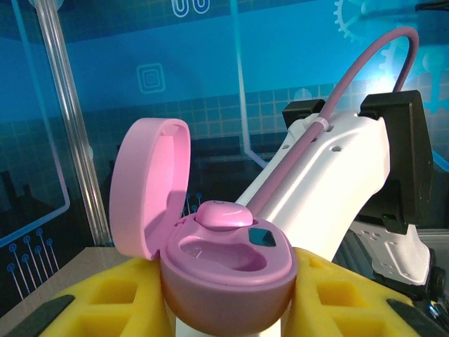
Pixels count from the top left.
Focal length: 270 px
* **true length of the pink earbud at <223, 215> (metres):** 0.02
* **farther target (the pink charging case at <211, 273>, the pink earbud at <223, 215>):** pink earbud
